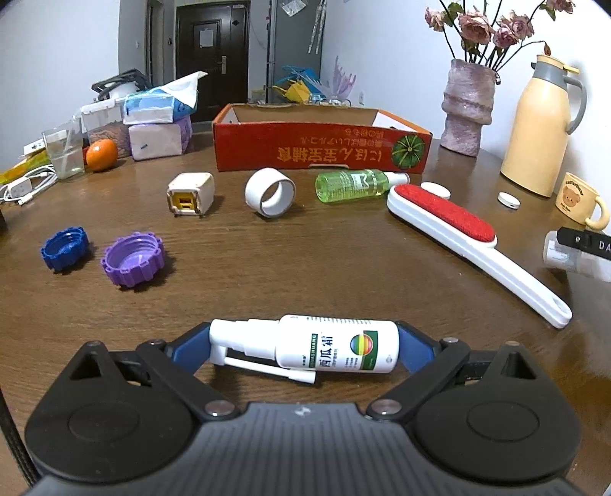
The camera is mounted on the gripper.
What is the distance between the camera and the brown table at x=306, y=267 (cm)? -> 22.7 centimetres
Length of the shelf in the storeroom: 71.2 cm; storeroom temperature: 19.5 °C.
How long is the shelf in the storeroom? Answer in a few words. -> 71.2 cm
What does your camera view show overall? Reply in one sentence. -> A gripper holds a small white bottle above a brown table scattered with household items, including caps, a lint brush, a cardboard box, a vase of flowers and a jug.
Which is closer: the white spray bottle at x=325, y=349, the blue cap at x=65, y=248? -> The white spray bottle
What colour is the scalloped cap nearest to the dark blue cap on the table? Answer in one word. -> Purple
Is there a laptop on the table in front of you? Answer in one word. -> No
